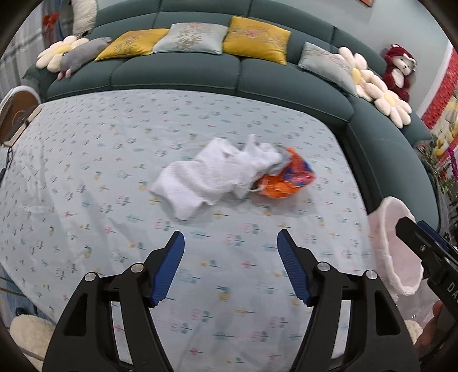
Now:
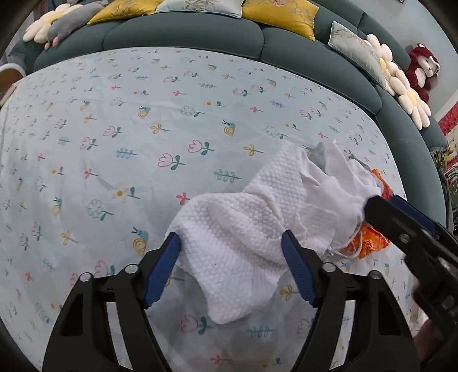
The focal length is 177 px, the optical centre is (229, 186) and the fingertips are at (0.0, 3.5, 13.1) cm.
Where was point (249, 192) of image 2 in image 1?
[194, 160]
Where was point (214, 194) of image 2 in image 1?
[177, 161]
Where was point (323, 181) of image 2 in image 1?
[238, 154]
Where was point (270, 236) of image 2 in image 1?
[203, 178]
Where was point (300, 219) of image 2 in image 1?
[220, 171]
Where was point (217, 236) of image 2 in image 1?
[179, 181]
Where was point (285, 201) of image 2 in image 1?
[213, 163]
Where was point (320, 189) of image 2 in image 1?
[233, 157]
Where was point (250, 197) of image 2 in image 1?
[194, 162]
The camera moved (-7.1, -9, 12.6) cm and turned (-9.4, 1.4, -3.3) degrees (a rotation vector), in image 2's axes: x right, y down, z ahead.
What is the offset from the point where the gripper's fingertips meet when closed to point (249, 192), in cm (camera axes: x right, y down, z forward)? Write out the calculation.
Match in image 1: (194, 160)
Lens distortion: small
Corrected for the turn = (194, 160) rotated by (9.4, -1.4, 3.3) degrees = (190, 127)
Disparity in y = 127 - 192 = -65 px
Pixels from centre = 127 - 186 = -59 px
Depth = (focal length * move down - pixels from centre * move ahead) / disparity = (177 * (-9) - (-59) * 12.6) / (-65) = (-1593 - (-743.4)) / (-65) = -849.6 / (-65) = 13.1 cm
Right of the camera = (x - centre x) * depth / focal length = (249 - 229) * 13.1 / 177 = 1.5 cm
Down from the camera = (y - centre y) * depth / focal length = (192 - 186) * 13.1 / 177 = 0.4 cm
Offset = (right, down, depth) - fingertips = (1.5, 0.4, 13.1) - (0.0, 3.5, 13.1) = (1.5, -3.1, 0.0) cm
Between the fingers? no
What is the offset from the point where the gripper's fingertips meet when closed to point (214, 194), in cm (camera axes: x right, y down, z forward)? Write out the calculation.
Match in image 1: (177, 161)
Lens distortion: small
Corrected for the turn = (177, 161) rotated by (9.4, -1.4, 3.3) degrees = (173, 127)
Disparity in y = 127 - 194 = -67 px
Pixels from centre = 127 - 186 = -59 px
Depth = (focal length * move down - pixels from centre * move ahead) / disparity = (177 * (-9) - (-59) * 12.6) / (-67) = (-1593 - (-743.4)) / (-67) = -849.6 / (-67) = 12.7 cm
Right of the camera = (x - centre x) * depth / focal length = (214 - 229) * 12.7 / 177 = -1.1 cm
Down from the camera = (y - centre y) * depth / focal length = (194 - 186) * 12.7 / 177 = 0.6 cm
Offset = (right, down, depth) - fingertips = (-1.1, 0.6, 12.7) - (0.0, 3.5, 13.1) = (-1.1, -2.9, -0.4) cm
Between the fingers? no
